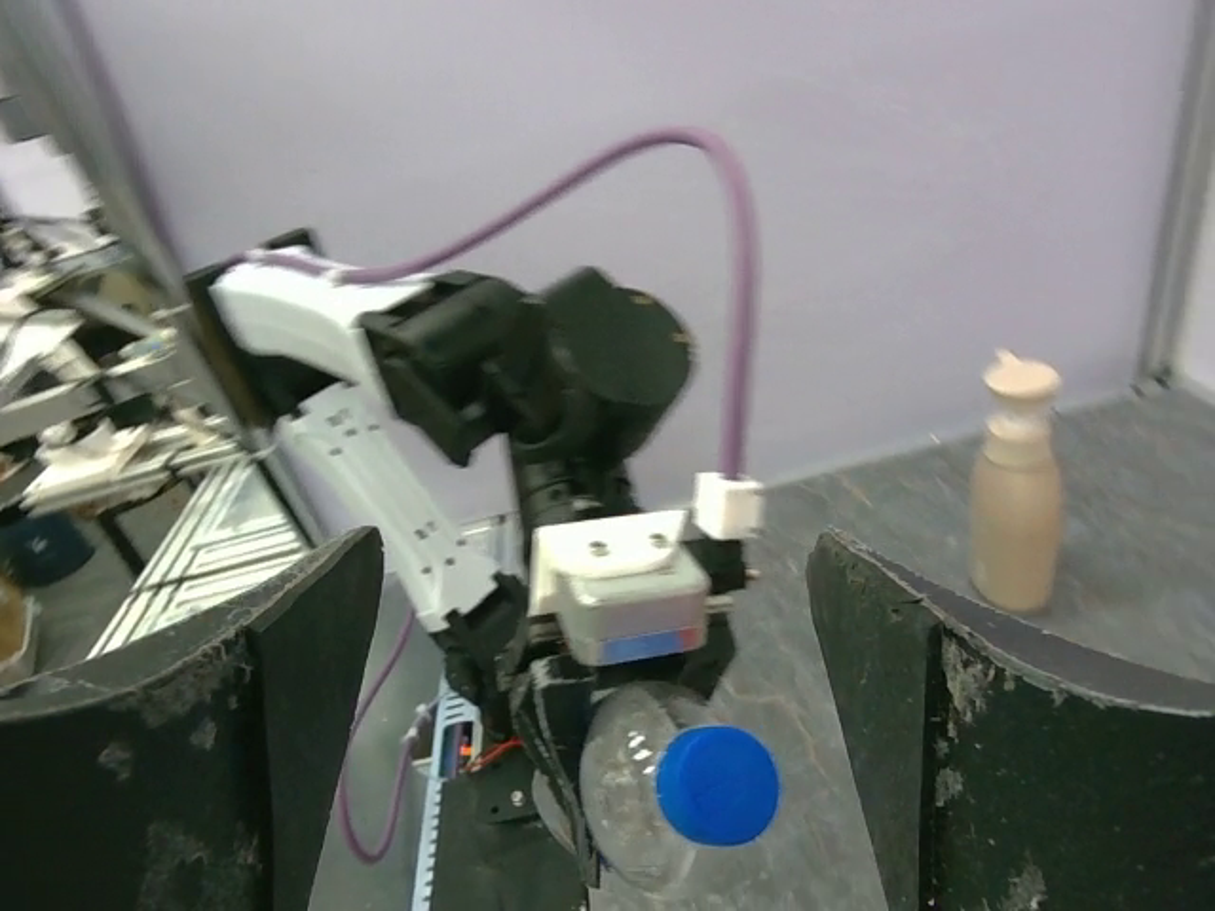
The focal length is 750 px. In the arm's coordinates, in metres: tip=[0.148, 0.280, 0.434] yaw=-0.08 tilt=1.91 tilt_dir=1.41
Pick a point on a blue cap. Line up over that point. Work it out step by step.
Blue cap: at (718, 782)
Spot straight below the gripper: (669, 804)
Offset right in the image ≈ 0.014 m
Offset up in the image ≈ 0.002 m
Image right, in the arm's axes = (cos(yaw), sin(yaw)) = (cos(-0.08), sin(-0.08)) = (0.997, -0.080)
Image up, in the arm's axes = (-sin(yaw), cos(yaw)) = (0.080, 0.997)
Move = offset right · image right + offset up · image up = 0.014 · (0.997, -0.080) + 0.002 · (0.080, 0.997) = (0.014, 0.001) m
New position = tip + move = (0.148, 0.280) + (0.014, 0.001) = (0.162, 0.281) m
Length of the move = √(0.014² + 0.001²) = 0.014 m
Lined up already (within 0.02 m)? 0.014 < 0.02, so yes
